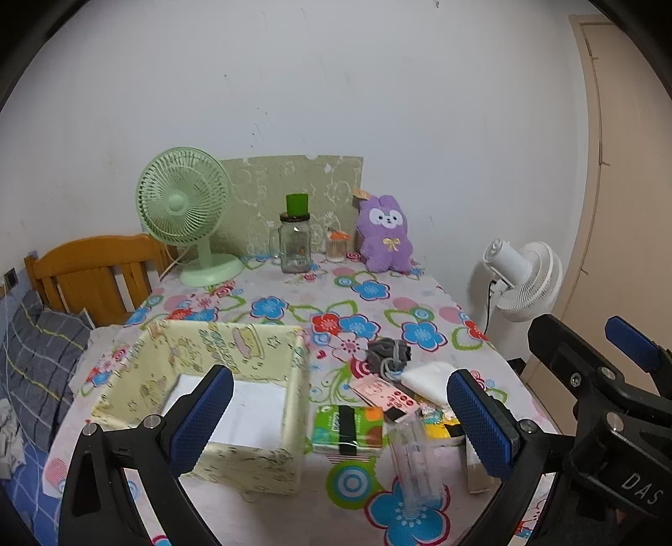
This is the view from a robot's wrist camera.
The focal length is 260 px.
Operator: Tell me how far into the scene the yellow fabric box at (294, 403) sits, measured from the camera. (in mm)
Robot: 190 mm
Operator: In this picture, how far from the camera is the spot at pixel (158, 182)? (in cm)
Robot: 38.6 cm
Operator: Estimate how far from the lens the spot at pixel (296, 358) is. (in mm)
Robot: 234 mm
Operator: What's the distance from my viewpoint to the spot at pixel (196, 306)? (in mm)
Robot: 480 mm
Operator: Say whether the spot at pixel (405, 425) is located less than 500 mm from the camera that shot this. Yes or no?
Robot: yes
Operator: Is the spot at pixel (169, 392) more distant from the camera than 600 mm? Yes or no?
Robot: no
